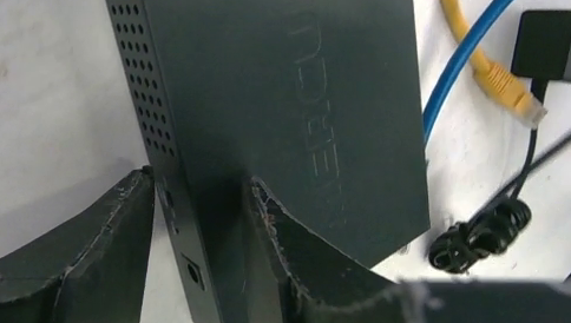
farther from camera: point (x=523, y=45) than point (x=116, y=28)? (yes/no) yes
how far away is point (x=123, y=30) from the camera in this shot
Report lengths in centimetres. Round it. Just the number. 13
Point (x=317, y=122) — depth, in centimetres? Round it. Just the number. 16
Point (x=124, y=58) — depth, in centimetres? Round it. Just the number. 14
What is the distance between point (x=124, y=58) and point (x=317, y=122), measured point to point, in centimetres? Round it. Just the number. 6
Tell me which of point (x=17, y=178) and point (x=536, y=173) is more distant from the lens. point (x=536, y=173)
